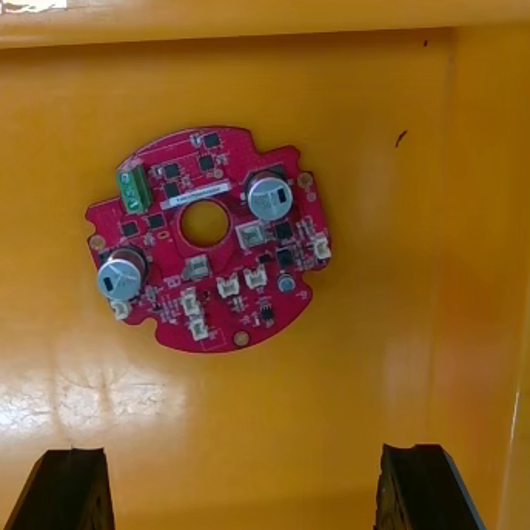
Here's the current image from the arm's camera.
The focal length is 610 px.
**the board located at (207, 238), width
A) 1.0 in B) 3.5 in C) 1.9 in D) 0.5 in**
B

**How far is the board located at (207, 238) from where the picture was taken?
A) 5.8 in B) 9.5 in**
B

